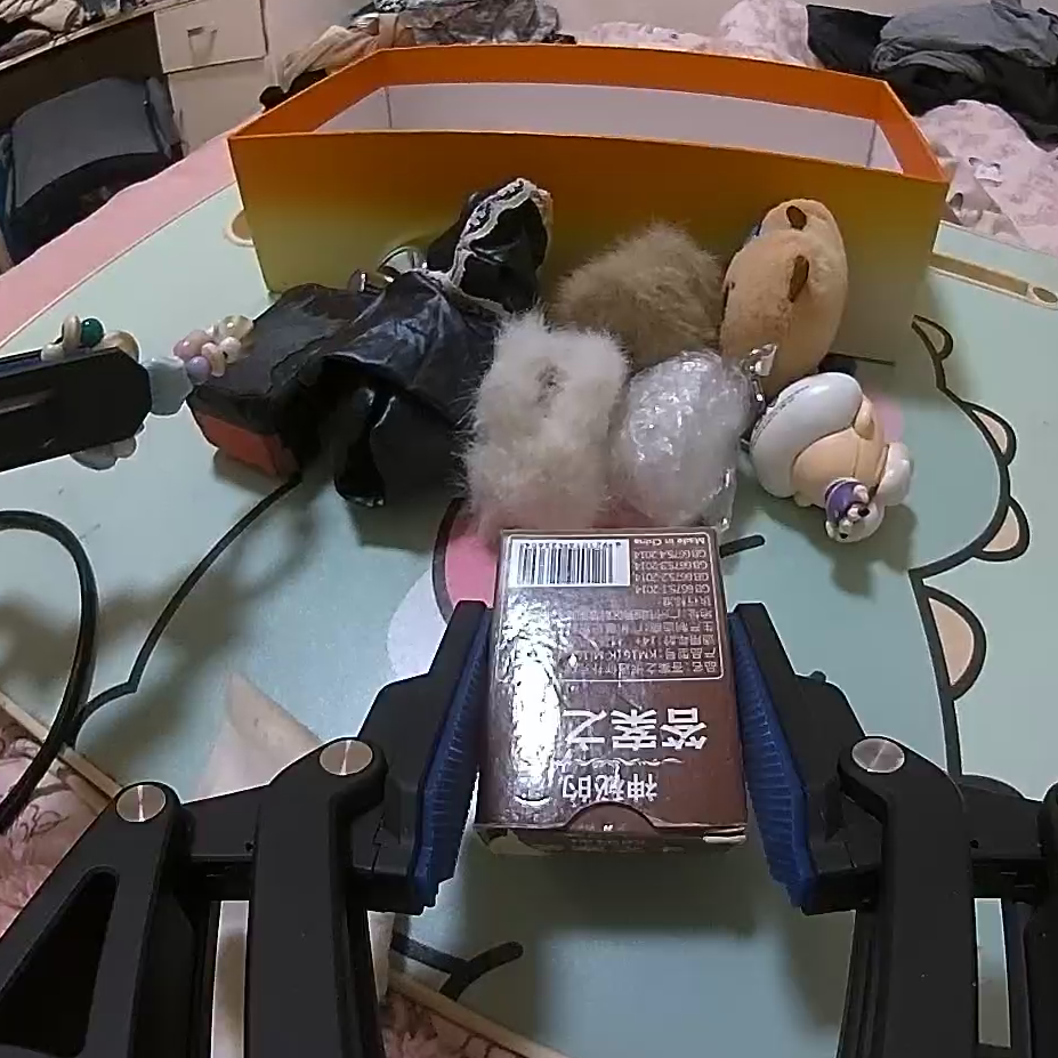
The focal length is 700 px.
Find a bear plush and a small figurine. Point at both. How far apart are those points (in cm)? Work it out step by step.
Bear plush: pixel (781, 292), depth ~ 15.4 cm
Small figurine: pixel (826, 441), depth ~ 15.3 cm
Offset in the image plane ~ 3.5 cm
Depth offset = 15.4 - 15.3 = 0.1 cm
Total distance = sqrt(offset in the image plane**2 + depth offset**2) = sqrt(3.5**2 + 0.1**2) = 3.5 cm
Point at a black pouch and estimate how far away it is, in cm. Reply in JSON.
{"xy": [370, 378], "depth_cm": 15.5}
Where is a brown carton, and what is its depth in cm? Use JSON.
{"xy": [615, 686], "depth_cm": 10.1}
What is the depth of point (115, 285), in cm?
26.4
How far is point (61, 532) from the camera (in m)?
0.159
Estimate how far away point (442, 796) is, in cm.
7.5
